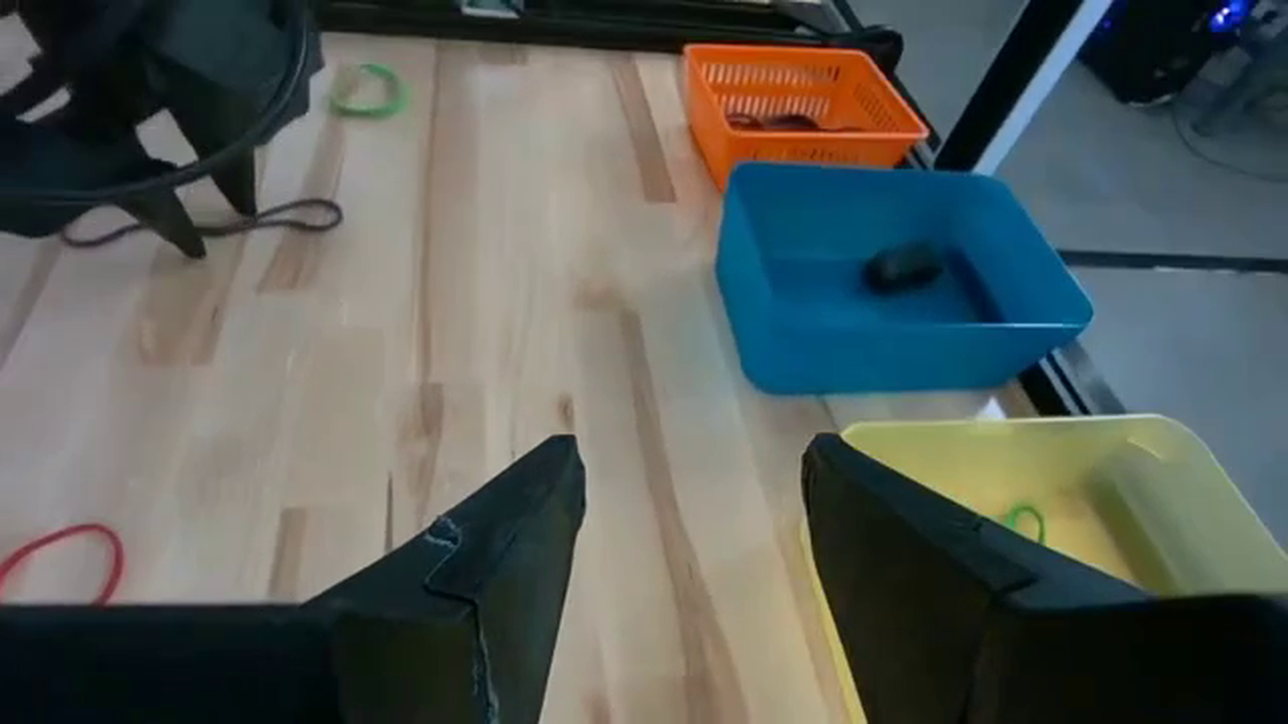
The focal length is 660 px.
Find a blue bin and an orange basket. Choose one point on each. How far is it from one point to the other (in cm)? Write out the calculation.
Blue bin: pixel (950, 334), depth ~ 32.3 cm
Orange basket: pixel (761, 83), depth ~ 50.4 cm
Offset across the image ~ 20.9 cm
Depth offset = 50.4 - 32.3 = 18.1 cm
Total distance = sqrt(offset across the image**2 + depth offset**2) = sqrt(20.9**2 + 18.1**2) = 27.6 cm
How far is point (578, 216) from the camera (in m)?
0.424
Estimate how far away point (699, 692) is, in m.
0.261
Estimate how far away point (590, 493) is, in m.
0.307
